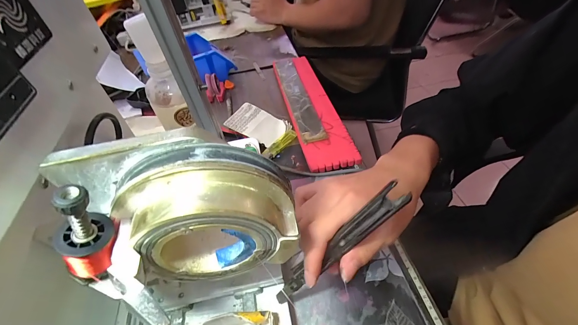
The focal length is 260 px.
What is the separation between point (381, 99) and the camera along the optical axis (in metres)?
0.807

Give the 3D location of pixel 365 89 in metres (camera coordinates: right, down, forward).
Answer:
(0.252, -0.240, 0.864)

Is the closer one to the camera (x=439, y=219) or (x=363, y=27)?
(x=439, y=219)

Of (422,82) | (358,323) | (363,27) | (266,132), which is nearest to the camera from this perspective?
(358,323)

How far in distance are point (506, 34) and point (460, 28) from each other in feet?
1.472

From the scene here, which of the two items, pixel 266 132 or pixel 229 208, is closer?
pixel 229 208

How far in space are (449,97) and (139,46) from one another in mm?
412

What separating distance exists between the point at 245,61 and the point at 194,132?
466 mm

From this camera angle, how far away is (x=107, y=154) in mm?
154

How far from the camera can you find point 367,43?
0.764 meters

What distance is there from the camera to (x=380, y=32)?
74.8cm

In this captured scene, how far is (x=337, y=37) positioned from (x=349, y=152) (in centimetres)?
42.0

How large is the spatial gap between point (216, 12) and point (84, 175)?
0.688m

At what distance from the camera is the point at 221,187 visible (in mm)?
153

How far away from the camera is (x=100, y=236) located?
0.148 m

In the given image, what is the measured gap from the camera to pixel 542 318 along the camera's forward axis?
0.264m

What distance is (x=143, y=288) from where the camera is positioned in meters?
0.140

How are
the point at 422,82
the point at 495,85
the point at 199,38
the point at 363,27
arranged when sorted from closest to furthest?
the point at 495,85 → the point at 199,38 → the point at 363,27 → the point at 422,82

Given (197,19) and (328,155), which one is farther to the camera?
(197,19)

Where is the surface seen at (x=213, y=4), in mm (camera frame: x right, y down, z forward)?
(-201, -419, 696)

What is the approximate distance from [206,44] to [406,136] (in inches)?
19.22

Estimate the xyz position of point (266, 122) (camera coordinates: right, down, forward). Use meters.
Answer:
(-0.041, -0.073, 0.474)

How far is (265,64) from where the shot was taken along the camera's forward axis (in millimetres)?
620
